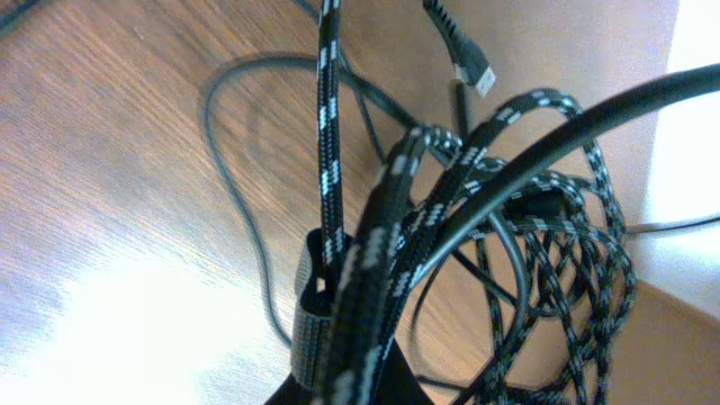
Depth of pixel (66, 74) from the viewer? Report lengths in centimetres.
12.9 cm.

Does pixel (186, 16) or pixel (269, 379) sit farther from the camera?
Pixel (269, 379).

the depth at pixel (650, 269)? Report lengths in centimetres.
82.9 cm.

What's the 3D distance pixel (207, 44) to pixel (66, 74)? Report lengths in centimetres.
5.1 cm.

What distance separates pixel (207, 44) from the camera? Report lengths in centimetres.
15.0 cm.

